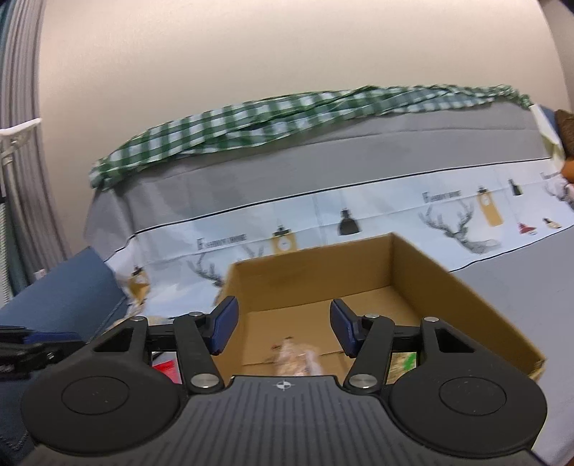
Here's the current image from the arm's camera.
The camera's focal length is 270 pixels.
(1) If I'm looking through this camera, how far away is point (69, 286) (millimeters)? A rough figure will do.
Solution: 414
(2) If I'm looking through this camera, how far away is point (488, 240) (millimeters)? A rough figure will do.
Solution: 566
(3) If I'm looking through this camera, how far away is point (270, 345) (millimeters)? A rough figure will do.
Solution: 382
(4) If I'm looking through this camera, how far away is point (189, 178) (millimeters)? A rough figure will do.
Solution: 658
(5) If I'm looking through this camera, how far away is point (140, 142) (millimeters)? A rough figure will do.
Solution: 638
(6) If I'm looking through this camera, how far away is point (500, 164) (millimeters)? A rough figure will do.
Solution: 661
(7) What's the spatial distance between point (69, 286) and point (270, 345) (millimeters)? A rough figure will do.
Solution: 428
